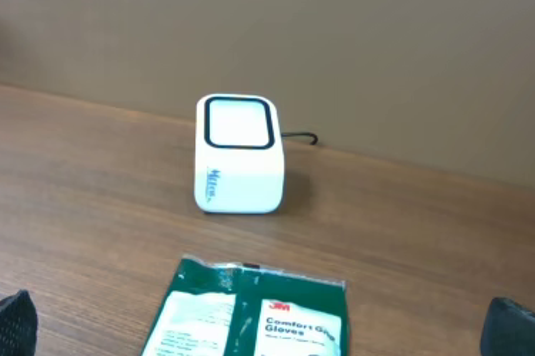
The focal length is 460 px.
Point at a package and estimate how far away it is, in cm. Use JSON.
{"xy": [246, 345], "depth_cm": 30.6}
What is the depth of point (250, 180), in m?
0.459
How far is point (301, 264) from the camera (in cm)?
40.5
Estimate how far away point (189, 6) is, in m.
0.620
